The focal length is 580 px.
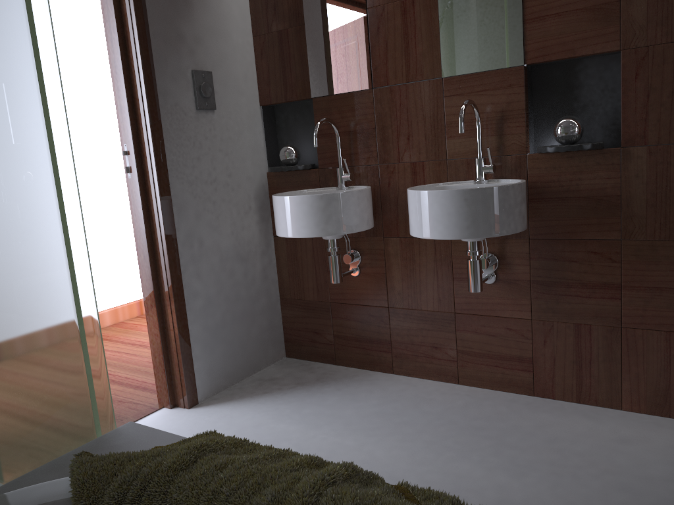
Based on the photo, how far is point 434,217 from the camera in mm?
1958

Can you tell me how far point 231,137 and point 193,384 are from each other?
1.11m

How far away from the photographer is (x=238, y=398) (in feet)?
8.37

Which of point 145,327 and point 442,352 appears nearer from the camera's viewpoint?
point 442,352

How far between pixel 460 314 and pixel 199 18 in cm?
167

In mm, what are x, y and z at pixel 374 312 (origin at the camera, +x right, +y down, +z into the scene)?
(170, 272, 2663)

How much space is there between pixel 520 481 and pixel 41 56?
5.50 feet

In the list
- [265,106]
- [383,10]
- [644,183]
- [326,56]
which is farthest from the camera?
[265,106]

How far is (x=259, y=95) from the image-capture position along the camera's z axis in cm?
280

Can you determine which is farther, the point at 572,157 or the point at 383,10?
the point at 383,10

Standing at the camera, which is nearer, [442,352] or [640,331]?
[640,331]

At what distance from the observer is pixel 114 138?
156 inches

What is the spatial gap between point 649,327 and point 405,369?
102 cm

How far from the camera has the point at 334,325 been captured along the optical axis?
280 centimetres

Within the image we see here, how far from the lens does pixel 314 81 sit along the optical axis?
8.54 feet

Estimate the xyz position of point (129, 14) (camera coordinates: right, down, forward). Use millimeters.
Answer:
(-788, -908, 2222)

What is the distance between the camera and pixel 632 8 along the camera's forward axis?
1886 mm

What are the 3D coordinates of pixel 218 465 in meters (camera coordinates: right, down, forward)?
(-0.20, 0.36, 0.98)

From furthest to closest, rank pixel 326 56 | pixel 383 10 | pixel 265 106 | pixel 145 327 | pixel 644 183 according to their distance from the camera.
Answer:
pixel 145 327 > pixel 265 106 > pixel 326 56 > pixel 383 10 > pixel 644 183

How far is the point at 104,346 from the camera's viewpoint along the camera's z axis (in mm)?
3461

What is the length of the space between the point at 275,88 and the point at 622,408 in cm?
198

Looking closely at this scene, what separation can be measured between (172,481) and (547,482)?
4.02ft

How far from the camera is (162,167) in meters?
2.33
